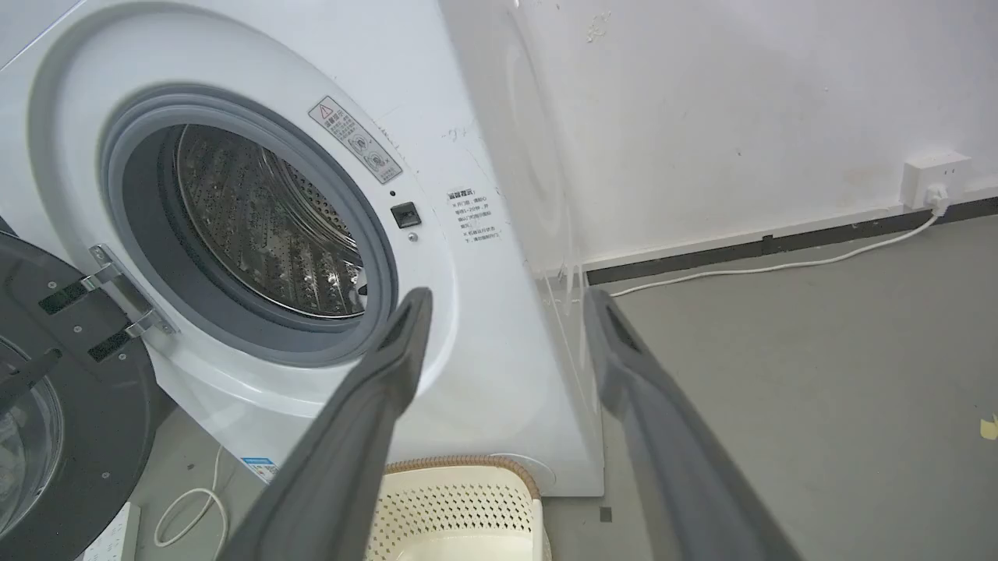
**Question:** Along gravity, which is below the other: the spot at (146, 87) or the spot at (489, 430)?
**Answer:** The spot at (489, 430)

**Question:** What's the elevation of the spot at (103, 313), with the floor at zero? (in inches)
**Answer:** Approximately 18.5 inches

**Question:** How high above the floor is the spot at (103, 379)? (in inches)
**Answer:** Approximately 16.0 inches

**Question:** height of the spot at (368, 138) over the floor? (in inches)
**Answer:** Approximately 21.5 inches

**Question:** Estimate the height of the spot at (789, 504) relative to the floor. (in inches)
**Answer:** Approximately 0.0 inches

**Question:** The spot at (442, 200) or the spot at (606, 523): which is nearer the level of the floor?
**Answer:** The spot at (606, 523)

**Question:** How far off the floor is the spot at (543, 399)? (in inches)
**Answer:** Approximately 9.6 inches

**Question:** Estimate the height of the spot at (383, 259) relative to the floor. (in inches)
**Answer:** Approximately 17.3 inches

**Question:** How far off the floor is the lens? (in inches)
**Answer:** Approximately 23.0 inches

